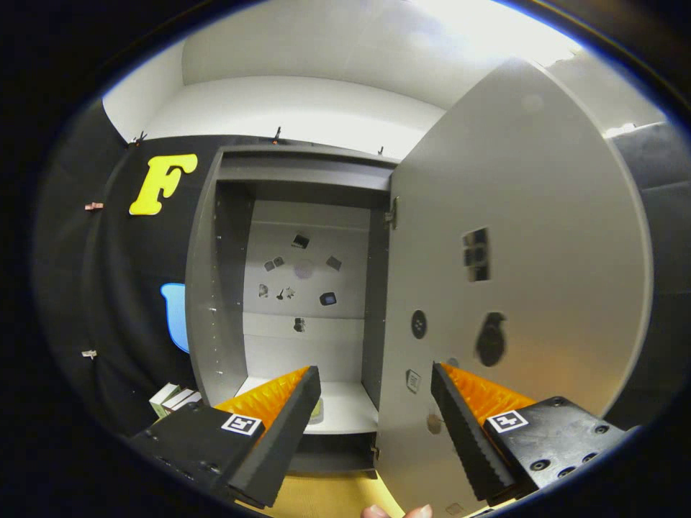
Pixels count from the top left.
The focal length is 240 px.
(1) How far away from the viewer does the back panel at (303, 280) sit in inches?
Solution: about 26.1 in
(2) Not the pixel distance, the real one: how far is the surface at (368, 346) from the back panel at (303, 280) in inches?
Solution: about 10.8 in
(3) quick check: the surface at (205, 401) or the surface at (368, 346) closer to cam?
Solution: the surface at (205, 401)
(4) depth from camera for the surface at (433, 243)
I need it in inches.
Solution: about 10.0 in
